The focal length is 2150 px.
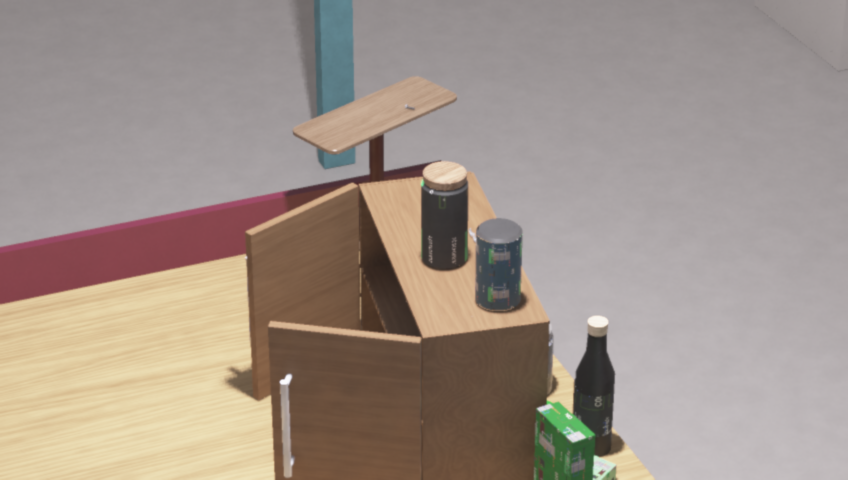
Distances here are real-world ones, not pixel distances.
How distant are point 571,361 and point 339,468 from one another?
1.73m

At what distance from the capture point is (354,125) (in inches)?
144.00

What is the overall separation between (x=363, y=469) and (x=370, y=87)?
2929 mm

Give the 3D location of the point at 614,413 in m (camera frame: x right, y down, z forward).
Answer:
(0.412, 0.375, 4.650)

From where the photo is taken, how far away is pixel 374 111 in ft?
12.14

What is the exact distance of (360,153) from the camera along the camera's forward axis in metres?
5.65

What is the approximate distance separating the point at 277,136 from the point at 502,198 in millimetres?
675

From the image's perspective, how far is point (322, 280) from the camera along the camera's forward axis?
341.9 cm

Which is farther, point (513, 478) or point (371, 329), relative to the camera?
point (371, 329)

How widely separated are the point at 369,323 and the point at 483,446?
454mm

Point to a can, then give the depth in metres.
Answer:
[498,264], 3.033 metres

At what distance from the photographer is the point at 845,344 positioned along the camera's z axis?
488.0 centimetres

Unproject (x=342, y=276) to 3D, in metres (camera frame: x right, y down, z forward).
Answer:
(-0.131, 0.059, 3.450)

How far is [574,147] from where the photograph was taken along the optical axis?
223.53 inches

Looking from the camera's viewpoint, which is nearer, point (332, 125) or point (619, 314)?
point (332, 125)

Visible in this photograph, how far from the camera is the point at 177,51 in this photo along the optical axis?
6.17 meters

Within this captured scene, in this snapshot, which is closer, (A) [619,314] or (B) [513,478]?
(B) [513,478]

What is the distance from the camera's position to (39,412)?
11.148ft
